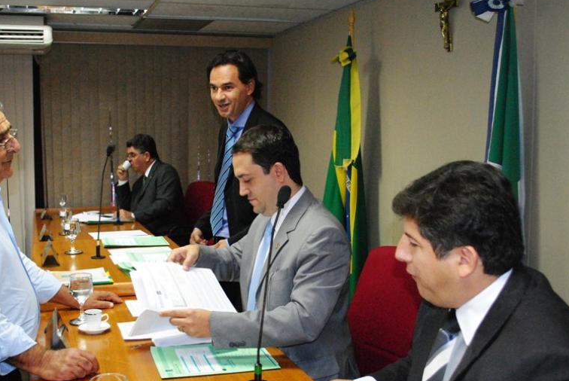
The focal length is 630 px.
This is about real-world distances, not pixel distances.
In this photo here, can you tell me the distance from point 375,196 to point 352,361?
7.67 feet

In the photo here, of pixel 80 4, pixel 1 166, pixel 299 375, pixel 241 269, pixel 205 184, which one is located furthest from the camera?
pixel 205 184

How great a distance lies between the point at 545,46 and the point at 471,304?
80.5 inches

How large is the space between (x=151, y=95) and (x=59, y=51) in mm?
924

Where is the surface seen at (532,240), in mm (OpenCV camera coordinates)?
(1161, 235, 3041)

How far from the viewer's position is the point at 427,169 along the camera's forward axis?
149 inches

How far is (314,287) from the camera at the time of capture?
6.38 ft

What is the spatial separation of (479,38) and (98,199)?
402cm

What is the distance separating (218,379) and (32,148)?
449 centimetres

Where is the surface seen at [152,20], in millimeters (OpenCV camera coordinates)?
(-1074, -1379, 5126)

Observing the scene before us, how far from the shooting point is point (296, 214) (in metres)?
2.16

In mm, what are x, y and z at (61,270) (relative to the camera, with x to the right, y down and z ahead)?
(-1098, 394, 3067)

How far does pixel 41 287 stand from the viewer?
7.59ft

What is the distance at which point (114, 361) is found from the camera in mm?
1836

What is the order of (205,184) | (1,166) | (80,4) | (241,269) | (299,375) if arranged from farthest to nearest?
(205,184)
(80,4)
(241,269)
(1,166)
(299,375)

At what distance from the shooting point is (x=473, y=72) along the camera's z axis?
133 inches

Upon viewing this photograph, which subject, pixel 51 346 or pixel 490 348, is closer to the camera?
pixel 490 348

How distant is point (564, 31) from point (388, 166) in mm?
1538

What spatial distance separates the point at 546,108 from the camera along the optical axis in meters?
2.95

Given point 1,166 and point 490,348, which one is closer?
point 490,348

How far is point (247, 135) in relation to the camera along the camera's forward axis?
7.12 ft

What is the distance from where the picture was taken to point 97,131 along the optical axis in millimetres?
5958
